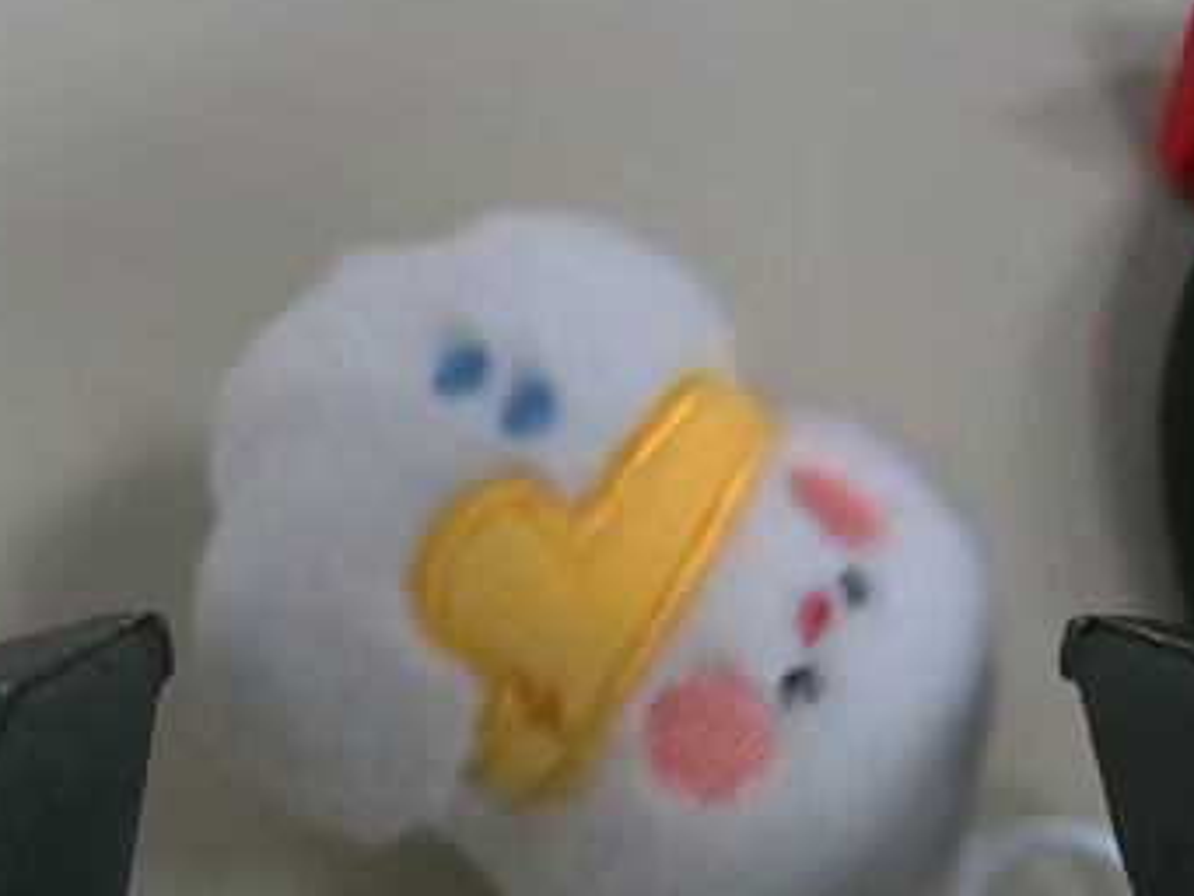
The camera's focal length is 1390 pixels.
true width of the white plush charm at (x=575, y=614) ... 4.3 cm
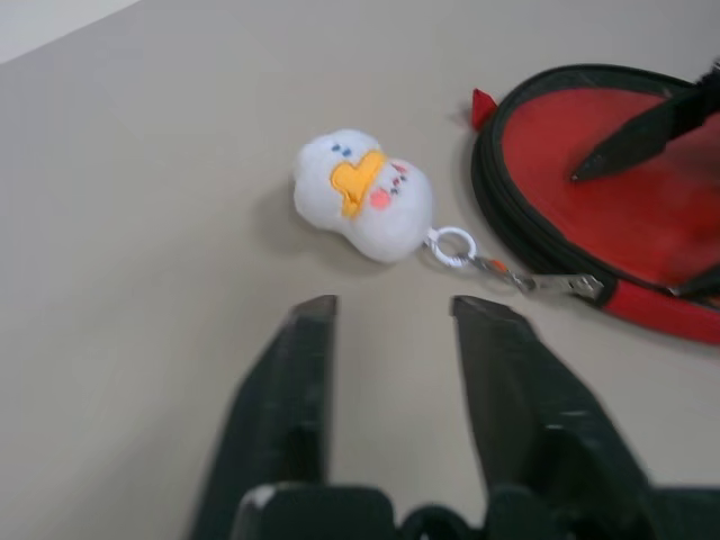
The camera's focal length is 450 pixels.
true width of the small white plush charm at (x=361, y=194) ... 4.0 cm
